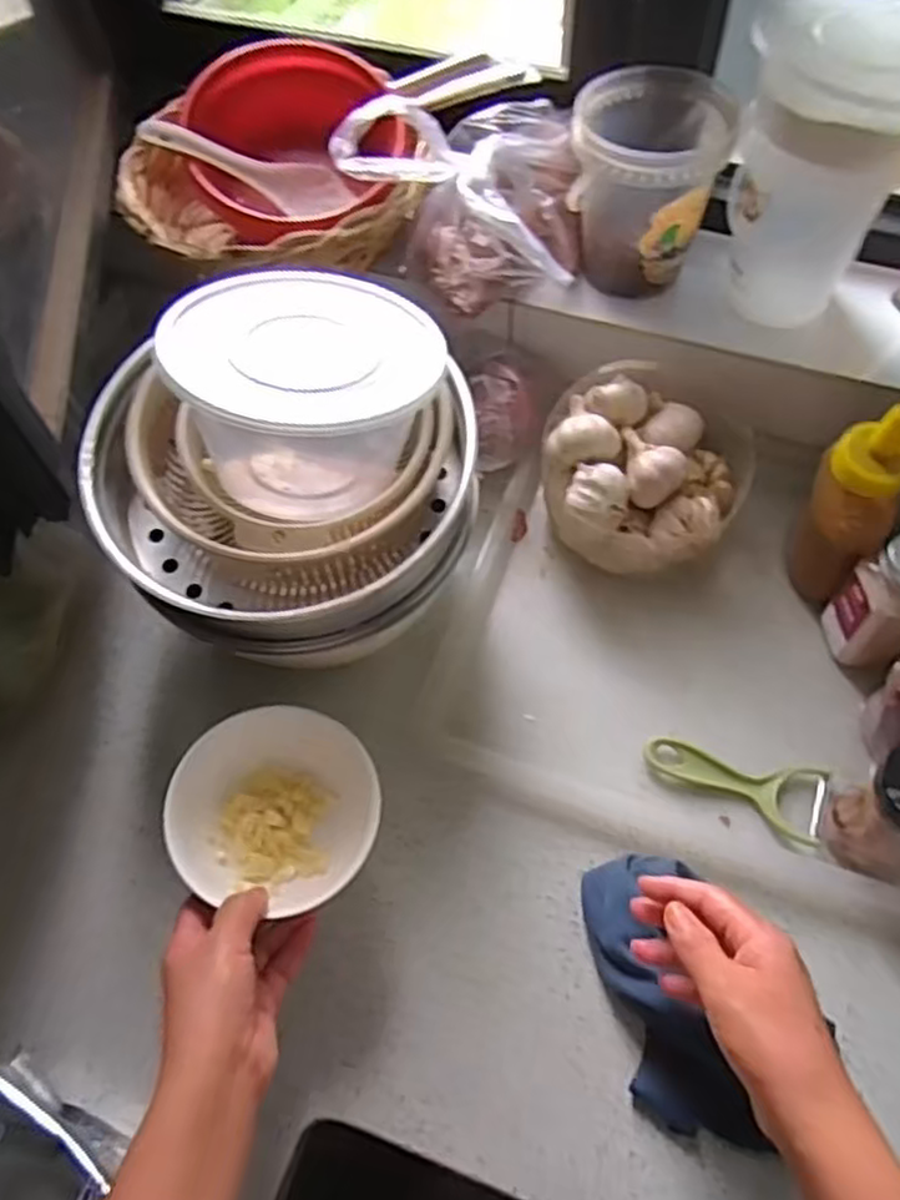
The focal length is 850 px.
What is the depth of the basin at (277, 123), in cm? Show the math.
Opposite edges: (185, 128), (407, 129)
Physical size ~ 18.2 cm
Size in pixels = sqrt((407 - 185)**2 + (129 - 128)**2) = 222 px
Distance = focal length * physical size / size in pixels = 850 * 18.2 / 222 = 69.7 cm
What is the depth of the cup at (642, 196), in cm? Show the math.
Opposite edges: (652, 66), (652, 294)
Physical size ~ 18.4 cm
Size in pixels = 294 - 66 = 228 px
Distance = focal length * physical size / size in pixels = 850 * 18.4 / 228 = 68.6 cm
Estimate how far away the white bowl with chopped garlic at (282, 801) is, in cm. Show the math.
Opposite edges: (161, 814), (381, 814)
Physical size ~ 13.9 cm
Size in pixels = 381 - 161 = 220 px
Distance = focal length * physical size / size in pixels = 850 * 13.9 / 220 = 53.7 cm
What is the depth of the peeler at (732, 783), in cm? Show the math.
Opposite edges: (643, 761), (827, 801)
Physical size ~ 13.5 cm
Size in pixels = sqrt((827 - 643)**2 + (801 - 761)**2) = 188 px
Distance = focal length * physical size / size in pixels = 850 * 13.5 / 188 = 61.0 cm
